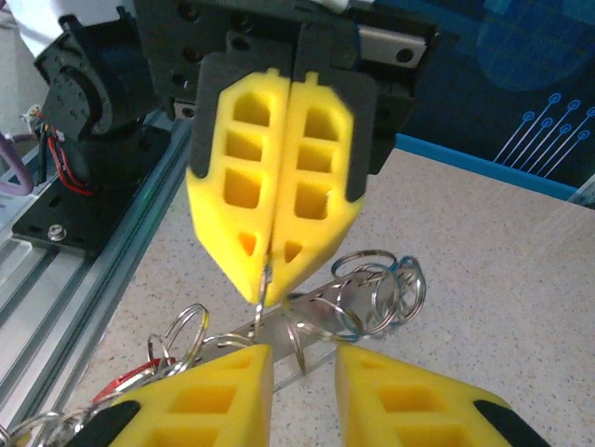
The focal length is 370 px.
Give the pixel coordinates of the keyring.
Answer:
(264, 279)

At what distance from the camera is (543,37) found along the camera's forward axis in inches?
21.26

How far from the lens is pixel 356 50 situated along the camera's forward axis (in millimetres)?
113

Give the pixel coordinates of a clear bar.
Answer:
(325,307)

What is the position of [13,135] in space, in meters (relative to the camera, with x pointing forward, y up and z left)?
(0.370, 0.094, 0.294)

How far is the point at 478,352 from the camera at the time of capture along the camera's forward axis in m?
0.353

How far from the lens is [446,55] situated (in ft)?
1.867

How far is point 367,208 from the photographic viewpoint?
463mm

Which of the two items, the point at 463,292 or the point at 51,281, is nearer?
the point at 51,281

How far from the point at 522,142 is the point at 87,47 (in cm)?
69.1

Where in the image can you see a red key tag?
[130, 377]

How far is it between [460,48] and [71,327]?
0.622m

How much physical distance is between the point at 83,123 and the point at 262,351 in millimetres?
269

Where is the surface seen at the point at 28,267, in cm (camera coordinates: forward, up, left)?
(28.7, -3.2, 21.6)

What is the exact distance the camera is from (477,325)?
0.377m

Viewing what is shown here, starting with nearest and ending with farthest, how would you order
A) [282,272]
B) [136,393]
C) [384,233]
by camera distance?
[136,393]
[282,272]
[384,233]

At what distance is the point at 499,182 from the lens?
61.7cm

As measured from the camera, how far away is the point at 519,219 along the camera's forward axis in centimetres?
55.1

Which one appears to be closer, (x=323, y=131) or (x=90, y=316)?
(x=323, y=131)

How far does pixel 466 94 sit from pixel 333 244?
61.7 cm
